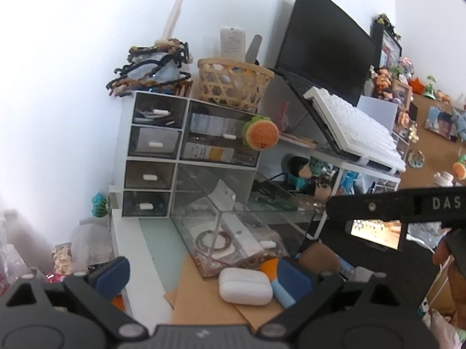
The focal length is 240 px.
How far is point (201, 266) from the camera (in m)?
0.264
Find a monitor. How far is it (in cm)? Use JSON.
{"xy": [325, 47], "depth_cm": 43.8}
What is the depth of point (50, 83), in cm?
33.2
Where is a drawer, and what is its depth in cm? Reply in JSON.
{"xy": [152, 175], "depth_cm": 33.6}
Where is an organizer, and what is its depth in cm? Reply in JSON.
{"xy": [165, 132], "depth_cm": 32.0}
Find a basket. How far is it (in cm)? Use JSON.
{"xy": [229, 82], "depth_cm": 30.4}
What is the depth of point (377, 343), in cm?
4.4
